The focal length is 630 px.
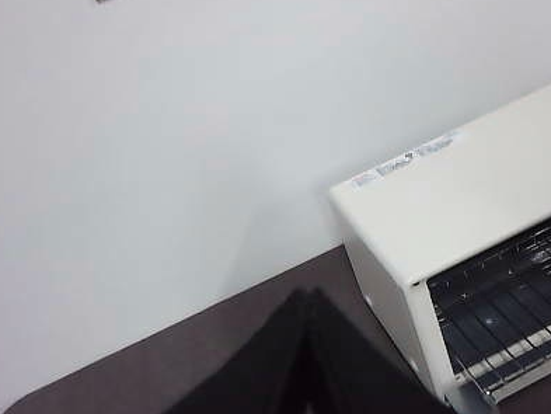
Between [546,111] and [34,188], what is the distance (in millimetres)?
629

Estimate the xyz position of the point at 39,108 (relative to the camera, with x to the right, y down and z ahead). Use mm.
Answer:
(-283, -119, 782)

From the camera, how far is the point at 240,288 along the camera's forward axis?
975 millimetres

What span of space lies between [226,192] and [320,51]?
9.23 inches

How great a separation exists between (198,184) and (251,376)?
79.3cm

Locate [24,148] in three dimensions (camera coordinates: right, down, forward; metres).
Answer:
(-0.307, -0.073, 0.797)

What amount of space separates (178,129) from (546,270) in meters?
0.488

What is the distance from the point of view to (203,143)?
85.4 centimetres

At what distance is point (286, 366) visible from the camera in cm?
9.7

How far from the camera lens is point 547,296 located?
2.323 feet

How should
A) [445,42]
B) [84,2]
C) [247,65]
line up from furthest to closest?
[445,42] > [247,65] > [84,2]

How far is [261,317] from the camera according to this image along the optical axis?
0.906 metres

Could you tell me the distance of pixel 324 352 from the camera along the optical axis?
0.101m

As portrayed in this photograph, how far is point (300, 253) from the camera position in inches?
38.41

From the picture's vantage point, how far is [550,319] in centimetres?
68.4

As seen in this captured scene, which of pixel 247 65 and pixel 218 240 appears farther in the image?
pixel 218 240

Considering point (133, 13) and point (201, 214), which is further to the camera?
point (201, 214)

